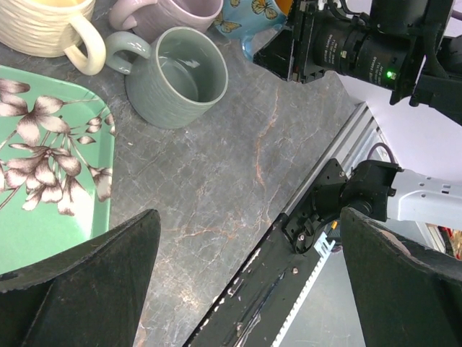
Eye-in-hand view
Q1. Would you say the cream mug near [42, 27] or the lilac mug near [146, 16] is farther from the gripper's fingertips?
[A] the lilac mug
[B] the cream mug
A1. [A]

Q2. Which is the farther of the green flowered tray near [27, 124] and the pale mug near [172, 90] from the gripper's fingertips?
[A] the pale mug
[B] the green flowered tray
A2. [B]

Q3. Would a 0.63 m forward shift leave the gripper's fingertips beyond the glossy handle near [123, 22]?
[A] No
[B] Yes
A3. [B]

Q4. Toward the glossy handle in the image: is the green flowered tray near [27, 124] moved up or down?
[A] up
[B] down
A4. [A]

